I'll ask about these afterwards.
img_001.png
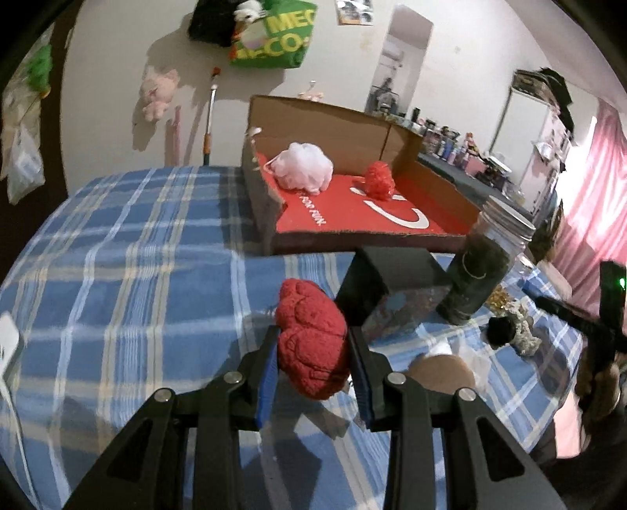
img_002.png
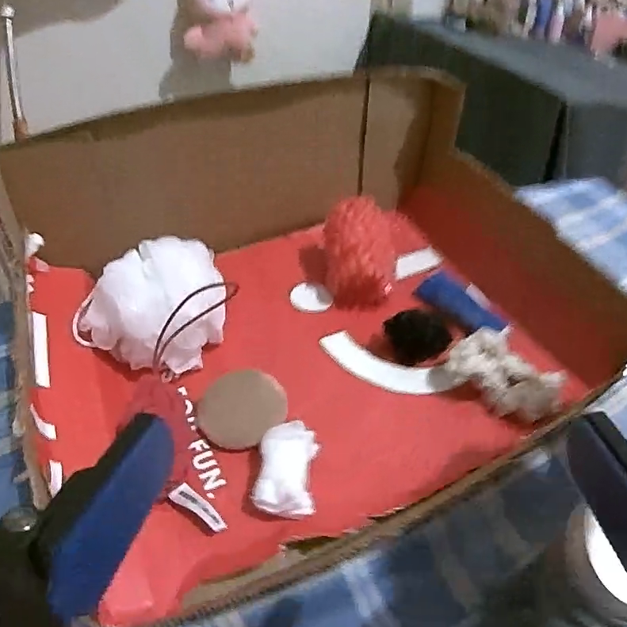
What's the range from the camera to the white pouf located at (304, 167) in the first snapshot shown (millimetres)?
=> 320
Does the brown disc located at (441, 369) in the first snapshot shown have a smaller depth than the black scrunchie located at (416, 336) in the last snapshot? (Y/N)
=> Y
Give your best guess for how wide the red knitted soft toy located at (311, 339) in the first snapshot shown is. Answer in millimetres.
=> 34
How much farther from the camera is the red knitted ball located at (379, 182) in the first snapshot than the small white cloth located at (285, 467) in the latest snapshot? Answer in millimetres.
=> 155
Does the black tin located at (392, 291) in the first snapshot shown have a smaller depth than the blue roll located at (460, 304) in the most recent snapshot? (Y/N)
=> Y
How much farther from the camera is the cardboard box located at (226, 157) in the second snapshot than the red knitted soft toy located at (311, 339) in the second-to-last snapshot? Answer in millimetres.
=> 236
